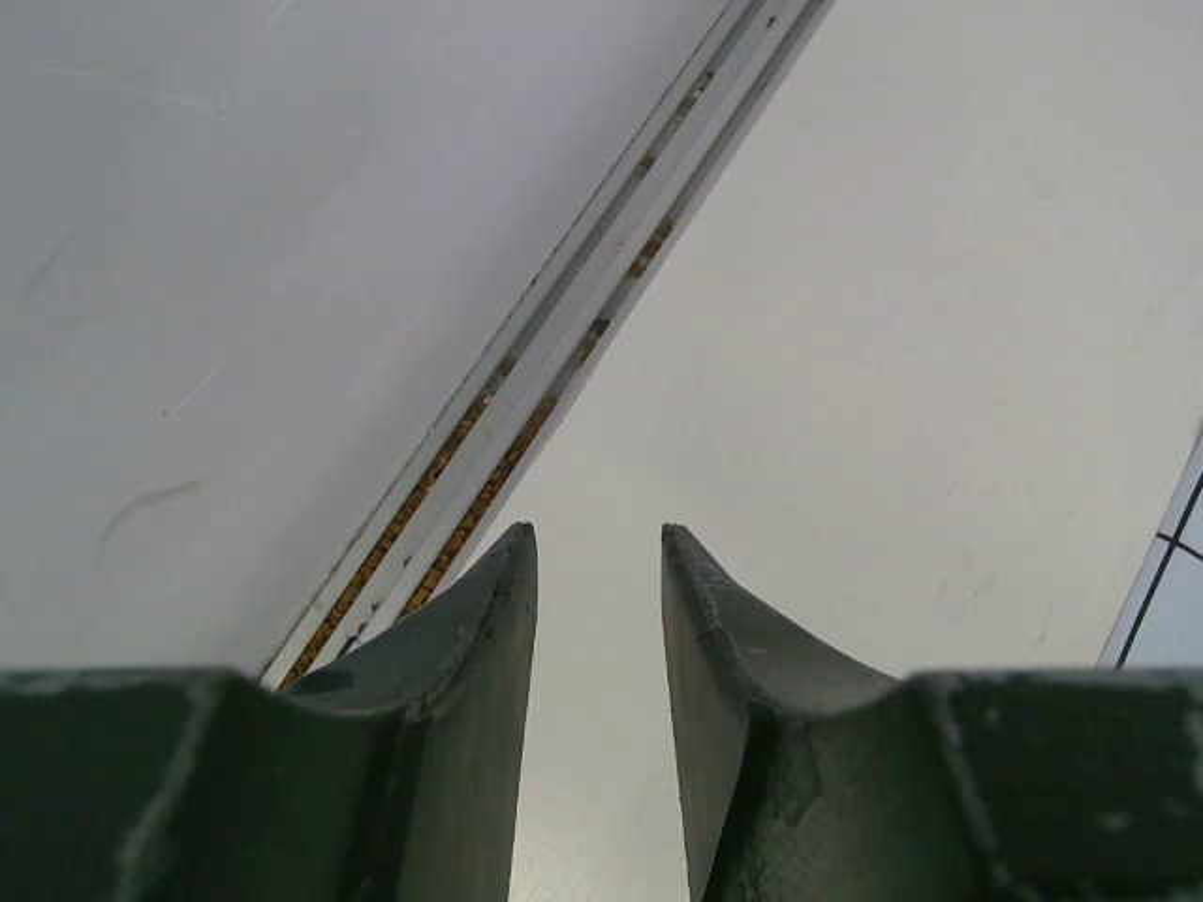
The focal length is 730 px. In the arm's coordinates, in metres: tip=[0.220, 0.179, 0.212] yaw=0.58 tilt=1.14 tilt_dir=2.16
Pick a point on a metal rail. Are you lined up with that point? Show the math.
Metal rail: pixel (564, 357)
Going straight down, the gripper lands at: (615, 603)
Error right in the image: about -0.025 m
Error up in the image: about 0.129 m
Image right, in the arm's axes = (cos(yaw), sin(yaw)) = (cos(0.58), sin(0.58)) = (0.836, 0.548)
Image up, in the arm's axes = (-sin(yaw), cos(yaw)) = (-0.548, 0.836)
Move = error right * image right + error up * image up = -0.025 * (0.836, 0.548) + 0.129 * (-0.548, 0.836) = (-0.092, 0.094) m
Target = tip + move = (0.220, 0.179) + (-0.092, 0.094) = (0.128, 0.273) m
Distance to move = sqrt((-0.092)^2 + 0.094^2) = 0.132 m
Lined up (within 0.02 m)? 0.132 >= 0.02, so no
